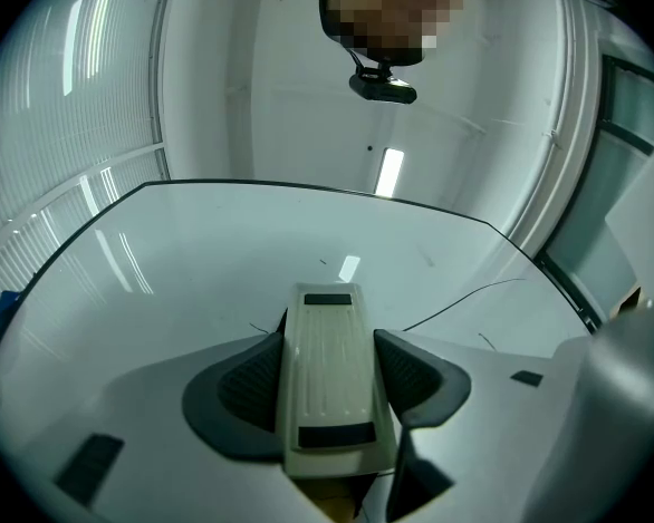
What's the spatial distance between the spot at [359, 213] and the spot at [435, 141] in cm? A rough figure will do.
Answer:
229
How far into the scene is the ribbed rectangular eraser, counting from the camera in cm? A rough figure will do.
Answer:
7
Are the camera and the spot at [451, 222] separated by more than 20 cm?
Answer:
yes
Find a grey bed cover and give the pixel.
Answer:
not in view
